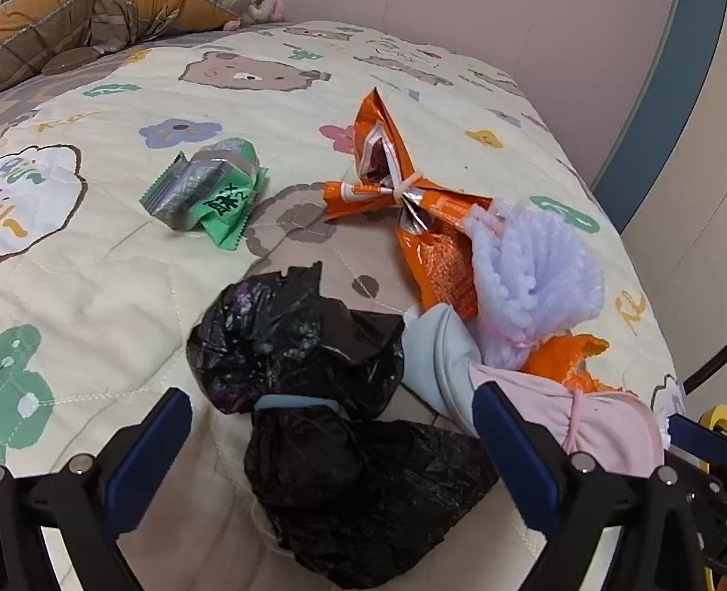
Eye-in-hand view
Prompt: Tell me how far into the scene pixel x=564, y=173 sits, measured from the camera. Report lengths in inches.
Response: 16.5 inches.

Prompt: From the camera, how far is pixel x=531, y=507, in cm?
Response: 6.8 centimeters.

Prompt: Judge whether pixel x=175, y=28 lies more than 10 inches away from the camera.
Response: Yes.

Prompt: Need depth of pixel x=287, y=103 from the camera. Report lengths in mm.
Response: 365 millimeters.

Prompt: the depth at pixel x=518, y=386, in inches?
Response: 5.2 inches.

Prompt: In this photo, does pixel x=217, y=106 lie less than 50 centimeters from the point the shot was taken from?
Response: Yes.

